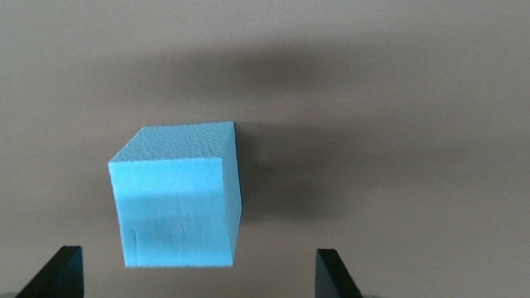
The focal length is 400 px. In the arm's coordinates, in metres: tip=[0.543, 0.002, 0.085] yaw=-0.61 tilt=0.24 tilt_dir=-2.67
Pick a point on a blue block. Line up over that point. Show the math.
Blue block: pixel (174, 174)
Spot straight below the gripper: (210, 220)
Error right in the picture ~ -0.017 m
Error up in the picture ~ 0.023 m
Picture right, in the arm's axes = (cos(yaw), sin(yaw)) = (cos(-0.61), sin(-0.61)) = (0.820, -0.573)
Picture up, in the arm's axes = (-sin(yaw), cos(yaw)) = (0.573, 0.820)
Move = error right * picture right + error up * picture up = -0.017 * (0.820, -0.573) + 0.023 * (0.573, 0.820) = (-0.001, 0.029) m
Goal = tip + move = (0.543, 0.002) + (-0.001, 0.029) = (0.542, 0.031) m
Length of the move = sqrt((-0.001)**2 + 0.029**2) = 0.029 m
Lined up before moving (within 0.02 m)? 0.029 >= 0.02, so no
